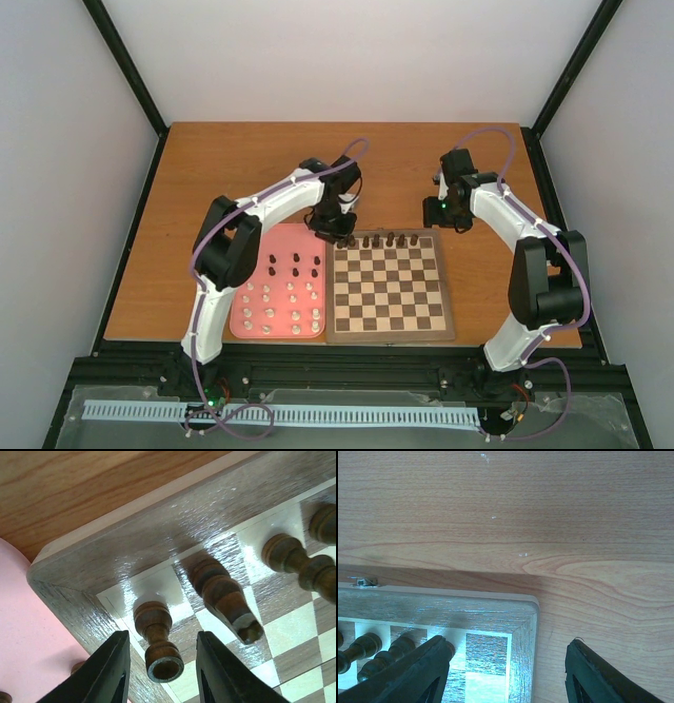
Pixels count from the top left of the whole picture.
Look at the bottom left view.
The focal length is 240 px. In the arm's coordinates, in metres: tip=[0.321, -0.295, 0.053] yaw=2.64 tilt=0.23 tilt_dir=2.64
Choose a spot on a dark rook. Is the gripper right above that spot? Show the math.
Dark rook: at (156, 640)
Going straight down, the gripper lands at: (164, 644)
Gap right in the picture ≈ -0.004 m
Gap up in the picture ≈ 0.005 m
Picture right, in the arm's axes = (cos(yaw), sin(yaw)) = (cos(2.64), sin(2.64)) = (-0.877, 0.481)
Picture up, in the arm's axes = (-sin(yaw), cos(yaw)) = (-0.481, -0.877)
Move = gap right * picture right + gap up * picture up = -0.004 * (-0.877, 0.481) + 0.005 * (-0.481, -0.877) = (0.001, -0.006) m
New position = tip + move = (0.321, -0.295) + (0.001, -0.006) = (0.322, -0.301) m
Distance to move = sqrt(0.001^2 + (-0.006)^2) = 0.006 m
Lined up (within 0.02 m)? 0.006 < 0.02, so yes
